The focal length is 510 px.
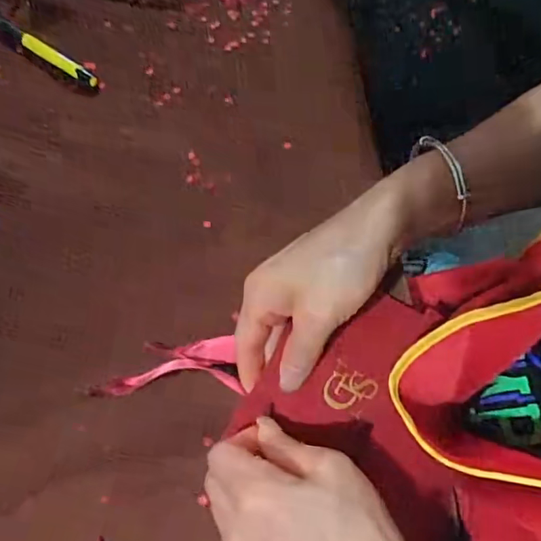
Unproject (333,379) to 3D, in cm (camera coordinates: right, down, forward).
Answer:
(3.8, 6.5, 30.6)

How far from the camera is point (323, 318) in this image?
27.2 cm

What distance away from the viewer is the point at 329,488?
0.230m

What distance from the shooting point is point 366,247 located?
264 mm

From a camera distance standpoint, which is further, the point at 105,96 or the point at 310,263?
the point at 105,96

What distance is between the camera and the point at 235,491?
23.8 centimetres

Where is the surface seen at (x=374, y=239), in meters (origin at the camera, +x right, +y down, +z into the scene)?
(0.054, -0.016, 0.264)

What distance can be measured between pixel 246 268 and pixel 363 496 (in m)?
0.263

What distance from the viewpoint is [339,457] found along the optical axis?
0.245 m

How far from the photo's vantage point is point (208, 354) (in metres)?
0.331

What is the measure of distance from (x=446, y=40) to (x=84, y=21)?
1.093 feet

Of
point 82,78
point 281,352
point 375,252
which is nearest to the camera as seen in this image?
point 375,252

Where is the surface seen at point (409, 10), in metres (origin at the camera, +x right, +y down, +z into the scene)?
(0.129, -0.241, 0.474)

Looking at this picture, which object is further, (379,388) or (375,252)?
(379,388)

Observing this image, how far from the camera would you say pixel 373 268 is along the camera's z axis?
26.6 centimetres

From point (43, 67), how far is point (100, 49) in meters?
0.048

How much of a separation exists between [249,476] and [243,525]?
0.021 meters

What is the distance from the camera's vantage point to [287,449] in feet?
0.857

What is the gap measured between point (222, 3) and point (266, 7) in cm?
3.7

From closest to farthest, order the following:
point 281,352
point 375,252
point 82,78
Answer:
point 375,252 → point 281,352 → point 82,78

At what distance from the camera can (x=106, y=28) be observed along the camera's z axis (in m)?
0.418

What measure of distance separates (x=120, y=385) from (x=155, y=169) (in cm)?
19.3

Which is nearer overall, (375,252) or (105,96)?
(375,252)
